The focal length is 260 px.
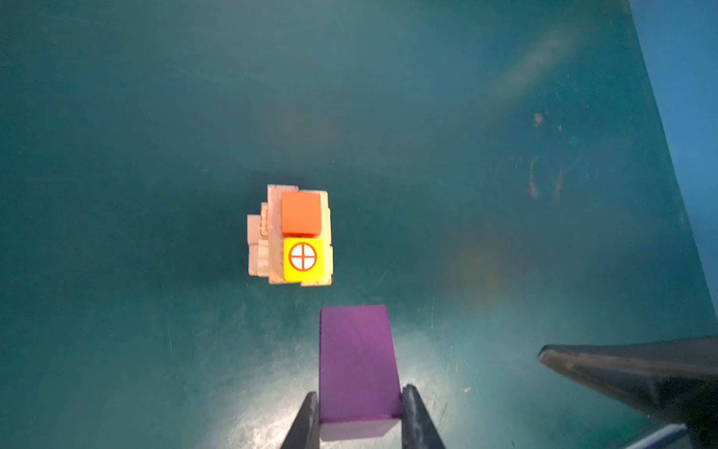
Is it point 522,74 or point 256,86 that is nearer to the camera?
point 256,86

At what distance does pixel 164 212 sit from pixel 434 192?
0.271 meters

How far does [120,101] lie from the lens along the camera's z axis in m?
0.233

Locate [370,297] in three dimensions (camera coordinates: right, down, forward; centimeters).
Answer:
(1.1, 7.1, 26.0)

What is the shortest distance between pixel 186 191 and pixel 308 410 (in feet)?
0.730

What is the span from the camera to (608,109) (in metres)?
0.443

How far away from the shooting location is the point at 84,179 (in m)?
0.212

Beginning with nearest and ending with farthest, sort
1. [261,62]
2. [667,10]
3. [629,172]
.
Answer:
[261,62] < [629,172] < [667,10]

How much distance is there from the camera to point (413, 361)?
0.259 meters

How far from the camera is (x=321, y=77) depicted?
0.297 meters

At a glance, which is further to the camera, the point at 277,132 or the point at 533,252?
the point at 533,252

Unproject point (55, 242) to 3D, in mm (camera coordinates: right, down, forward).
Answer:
(-233, 13, 198)

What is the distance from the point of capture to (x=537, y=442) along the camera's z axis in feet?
0.924

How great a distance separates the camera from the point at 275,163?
0.262 m

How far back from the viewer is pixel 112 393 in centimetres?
18.6

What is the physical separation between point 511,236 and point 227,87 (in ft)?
1.166

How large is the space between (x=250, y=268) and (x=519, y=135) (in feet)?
1.240

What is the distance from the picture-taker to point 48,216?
20.0 centimetres

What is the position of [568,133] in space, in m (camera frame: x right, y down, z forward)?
(0.311, -0.124, 0.402)

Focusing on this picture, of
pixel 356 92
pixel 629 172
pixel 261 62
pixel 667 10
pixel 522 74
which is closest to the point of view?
pixel 261 62

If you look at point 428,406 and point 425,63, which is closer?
point 428,406

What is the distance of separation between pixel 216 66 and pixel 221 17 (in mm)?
51

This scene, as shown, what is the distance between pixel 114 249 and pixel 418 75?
354 mm
